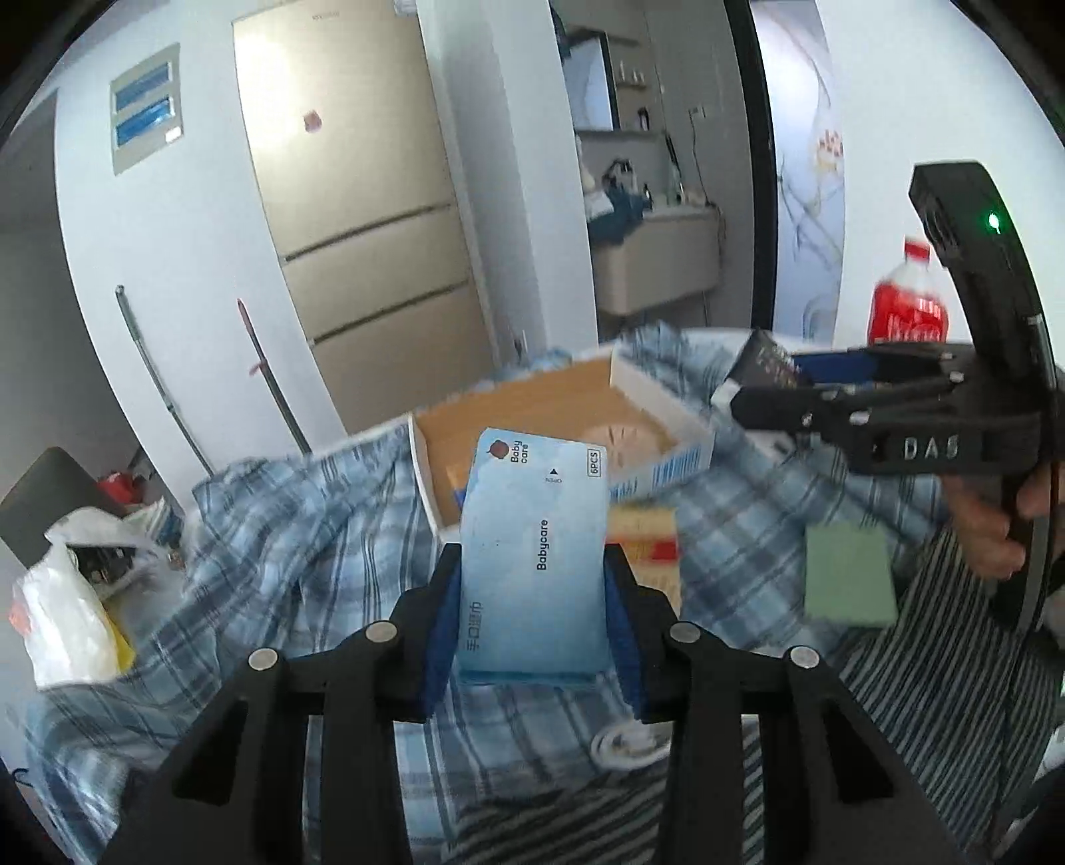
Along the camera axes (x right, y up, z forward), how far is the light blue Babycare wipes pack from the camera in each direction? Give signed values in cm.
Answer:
[0.2, -1.5, 12.4]
